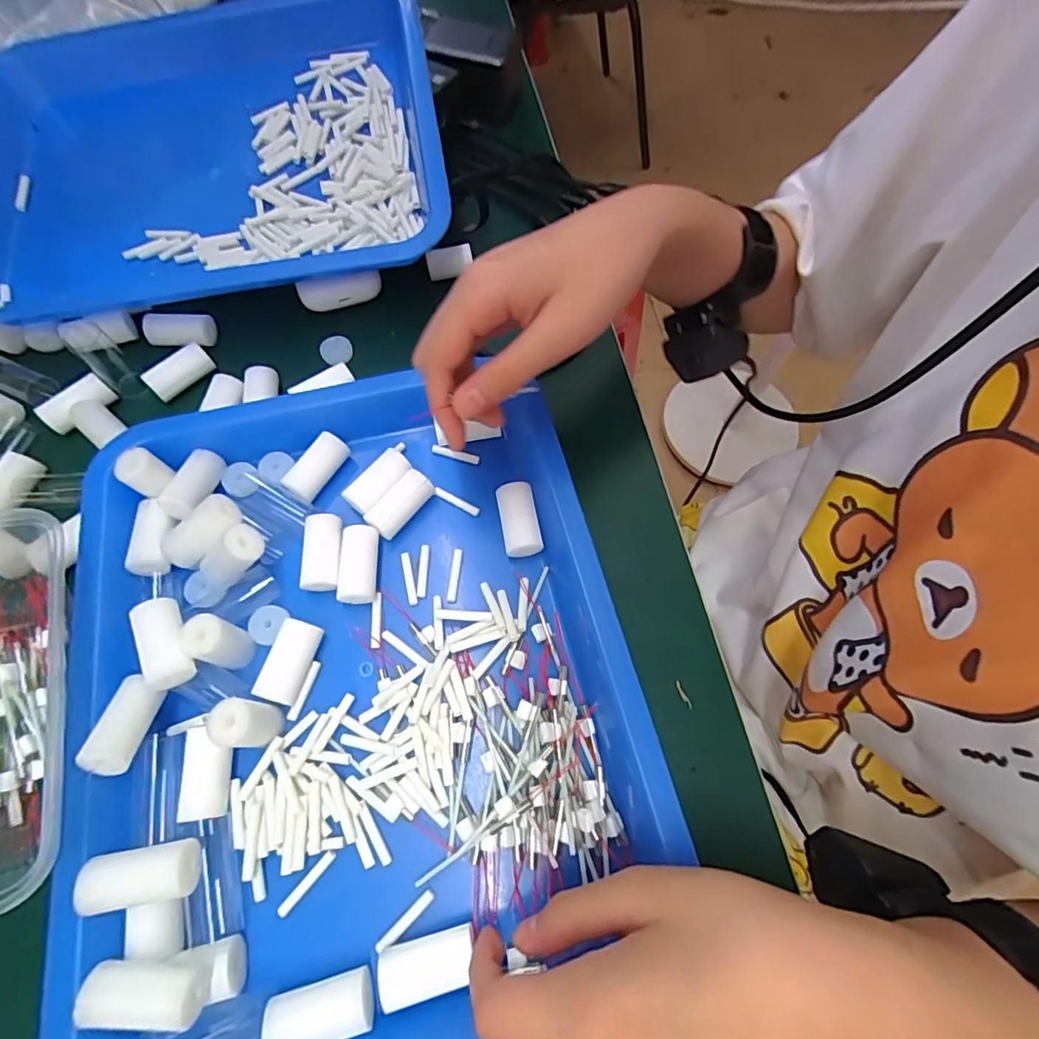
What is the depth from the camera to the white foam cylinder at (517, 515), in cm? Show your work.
Edges: (512, 482), (526, 557)
Physical size across the line of sight ≈ 4.5 cm
Apparent size = √((526 - 512)² + (557 - 482)²) = 76 px
Focal length ≈ 530 px
Distance = focal length × physical size / apparent size = 530 × 4.5 / 76 = 31.4 cm
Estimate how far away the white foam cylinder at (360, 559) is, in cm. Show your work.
Edges: (361, 524), (356, 604)
Physical size across the line of sight ≈ 4.5 cm
Apparent size = √((361 - 356)² + (604 - 524)²) = 80 px
Distance = focal length × physical size / apparent size = 530 × 4.5 / 80 = 29.8 cm
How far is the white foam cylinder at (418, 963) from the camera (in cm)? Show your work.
Edges: (377, 983), (472, 953)
Physical size across the line of sight ≈ 4.3 cm
Apparent size = √((472 - 377)² + (983 - 953)²) = 100 px
Distance = focal length × physical size / apparent size = 530 × 4.3 / 100 = 22.8 cm
